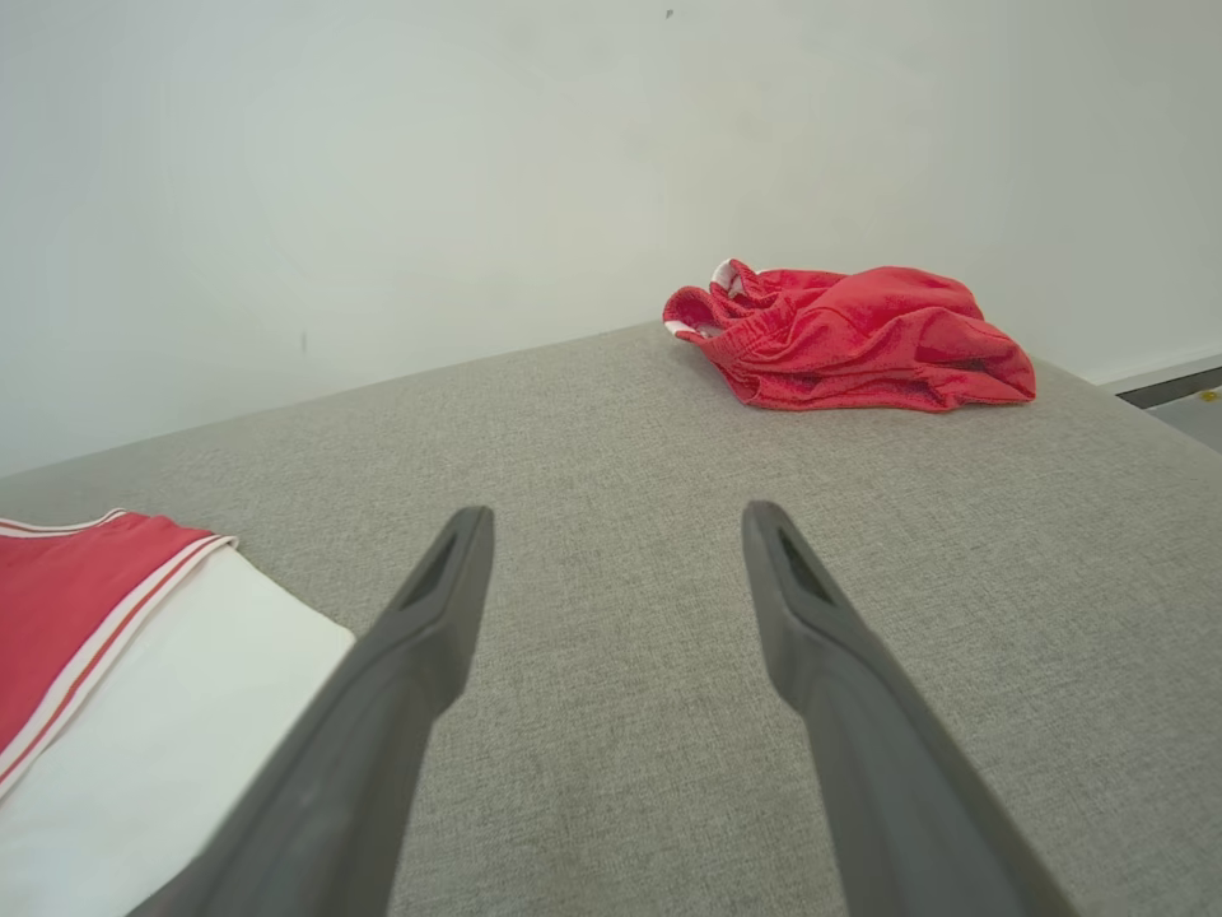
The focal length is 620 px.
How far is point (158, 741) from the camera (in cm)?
20.2
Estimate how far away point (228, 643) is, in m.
0.233
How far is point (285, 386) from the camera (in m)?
0.593
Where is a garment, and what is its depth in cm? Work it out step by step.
Location: (873, 339)
Edges: (670, 331), (1019, 346)
Apparent span = sqrt((1019 - 670)**2 + (346 - 331)**2) = 349 px
Physical span ~ 18.6 cm
Depth = focal length * physical span / apparent span = 620 * 18.6 / 349 = 33.0 cm
